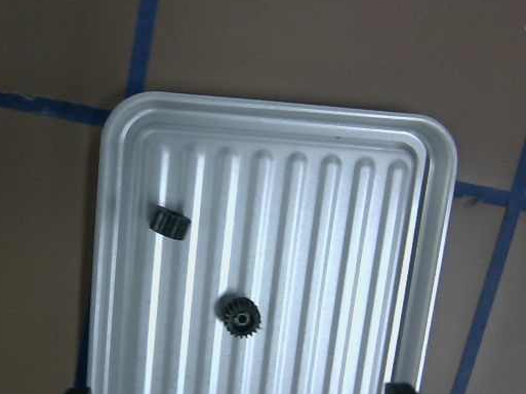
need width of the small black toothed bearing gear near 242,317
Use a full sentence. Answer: From the image, the width of the small black toothed bearing gear near 242,317 is estimated at 2.0 cm.
